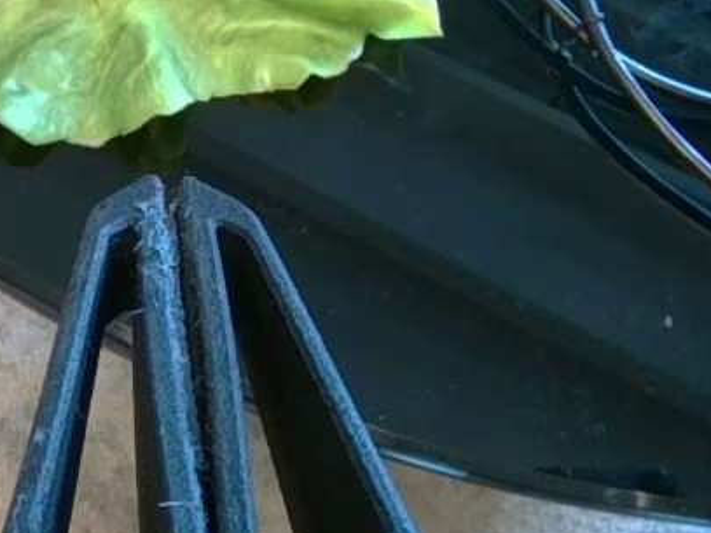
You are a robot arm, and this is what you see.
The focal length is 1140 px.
Q: Depth-wise, which is further back, the spot at pixel 86,112 or the spot at pixel 697,70?
A: The spot at pixel 697,70.
Q: Camera distance of the spot at pixel 13,283?
A: 31.0 cm.
Q: Compute the depth of the spot at pixel 315,264 in camera coordinates.
A: 32.8 cm.
Q: what depth is the spot at pixel 704,381 at
A: 33.9 cm.
Q: What depth does the camera see the spot at pixel 467,222 at?
A: 34.2 cm.
